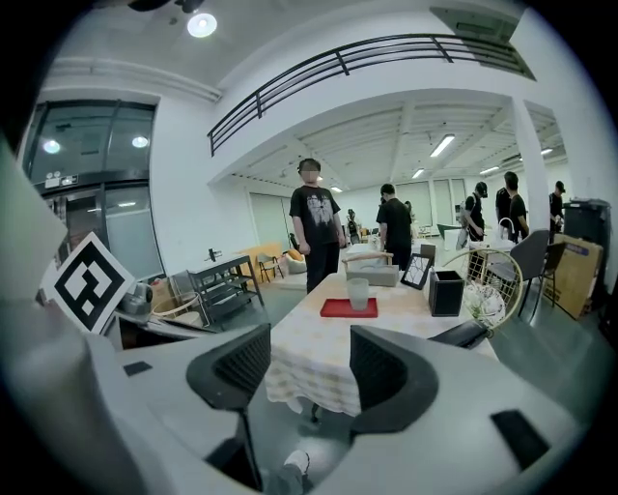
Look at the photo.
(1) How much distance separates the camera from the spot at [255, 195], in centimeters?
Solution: 376.5 centimeters
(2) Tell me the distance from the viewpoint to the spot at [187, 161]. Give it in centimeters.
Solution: 215.6 centimeters
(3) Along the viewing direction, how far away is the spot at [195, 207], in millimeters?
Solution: 2384 millimeters
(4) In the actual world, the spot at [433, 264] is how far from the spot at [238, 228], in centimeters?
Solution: 358.8 centimeters
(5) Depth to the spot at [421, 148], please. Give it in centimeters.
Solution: 265.1 centimeters
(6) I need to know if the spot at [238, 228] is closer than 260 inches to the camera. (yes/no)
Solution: Yes
